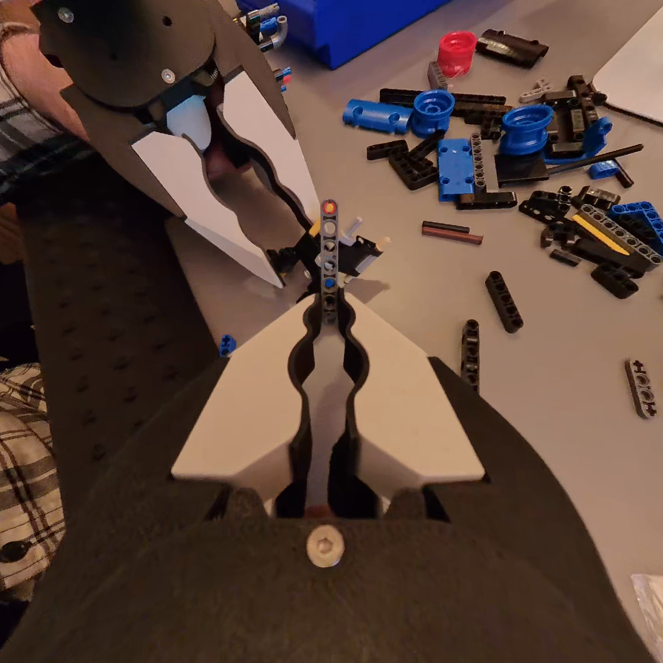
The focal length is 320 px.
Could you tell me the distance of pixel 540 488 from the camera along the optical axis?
62 mm

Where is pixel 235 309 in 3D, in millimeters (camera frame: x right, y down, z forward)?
(-66, -15, 216)

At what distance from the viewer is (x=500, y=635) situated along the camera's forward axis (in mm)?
42

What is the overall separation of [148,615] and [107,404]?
0.551ft

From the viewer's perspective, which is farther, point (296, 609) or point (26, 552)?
point (26, 552)

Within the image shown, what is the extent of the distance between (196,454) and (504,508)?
0.200ft

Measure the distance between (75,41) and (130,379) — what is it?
0.532 feet

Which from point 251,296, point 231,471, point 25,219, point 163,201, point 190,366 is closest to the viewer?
point 231,471

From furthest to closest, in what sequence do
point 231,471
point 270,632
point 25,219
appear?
1. point 25,219
2. point 231,471
3. point 270,632

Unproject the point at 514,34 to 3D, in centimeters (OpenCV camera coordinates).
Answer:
(17.2, -28.0, 29.6)

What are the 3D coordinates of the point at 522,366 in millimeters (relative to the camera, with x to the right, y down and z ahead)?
(107, 19, 180)

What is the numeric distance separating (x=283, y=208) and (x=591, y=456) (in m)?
0.245

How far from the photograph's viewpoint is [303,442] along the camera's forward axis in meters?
0.072

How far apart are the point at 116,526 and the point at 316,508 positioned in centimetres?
12.6

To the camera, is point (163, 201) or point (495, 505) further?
point (163, 201)

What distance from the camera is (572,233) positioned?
0.655 ft

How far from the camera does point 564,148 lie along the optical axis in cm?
22.4

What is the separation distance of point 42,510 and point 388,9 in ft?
1.555

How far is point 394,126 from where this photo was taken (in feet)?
0.844

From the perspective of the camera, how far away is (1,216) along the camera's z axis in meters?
0.473

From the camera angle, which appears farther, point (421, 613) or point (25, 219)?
point (25, 219)

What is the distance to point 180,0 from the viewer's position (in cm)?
14.6

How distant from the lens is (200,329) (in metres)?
0.202
